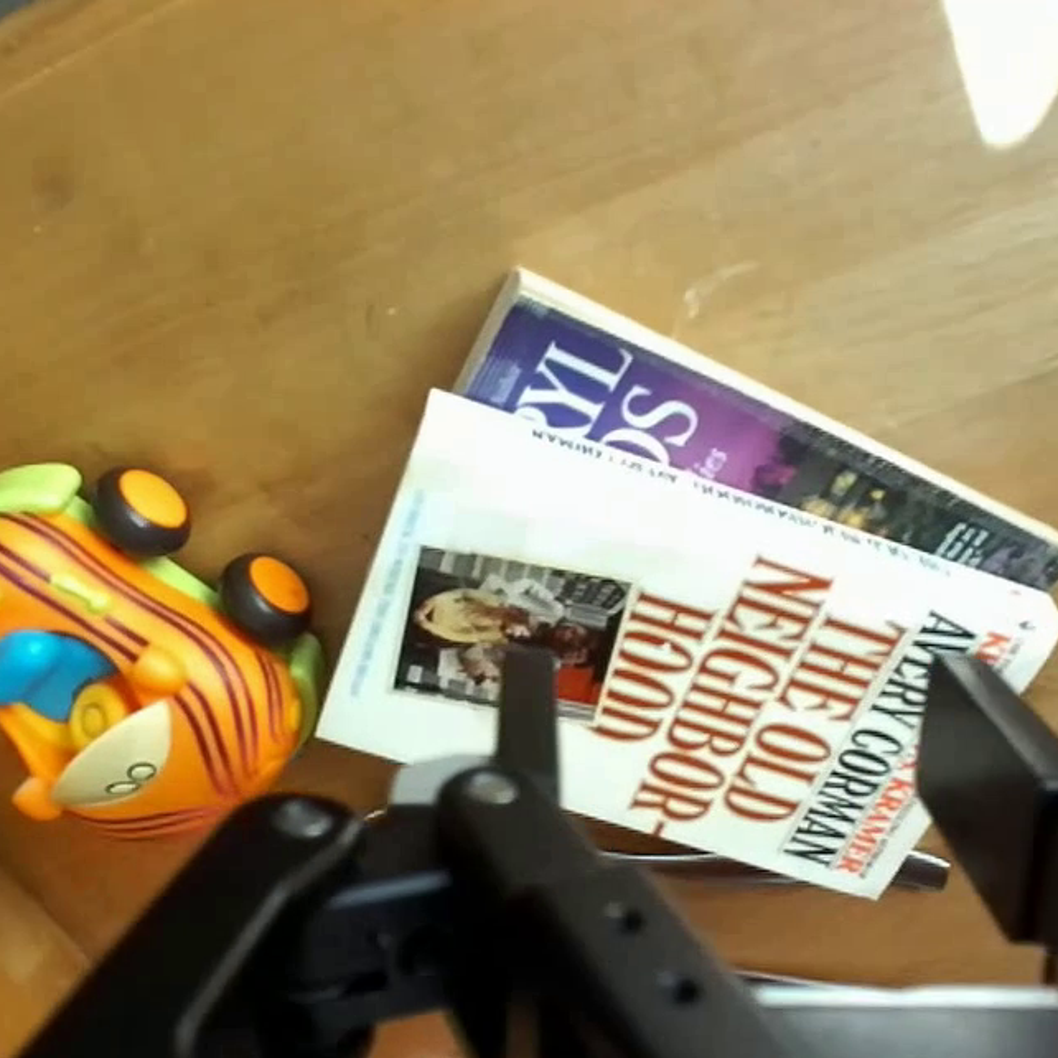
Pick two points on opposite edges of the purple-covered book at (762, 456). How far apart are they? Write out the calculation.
Actual span ≈ 16.9 cm
Edges: (486, 329), (1049, 588)
Span in the image = sqrt((1049 - 486)^2 + (588 - 329)^2) = 620 px
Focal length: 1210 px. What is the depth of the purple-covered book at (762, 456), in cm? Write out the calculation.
Depth = focal length * actual span / span in the image = 1210 * 16.9 / 620 = 33.0 cm
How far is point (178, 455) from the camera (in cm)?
35.1
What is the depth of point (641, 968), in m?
0.09
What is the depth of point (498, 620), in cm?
32.6
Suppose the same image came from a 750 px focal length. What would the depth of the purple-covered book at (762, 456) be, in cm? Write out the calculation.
Depth = focal length * actual span / span in the image = 750 * 16.9 / 620 = 20.4 cm
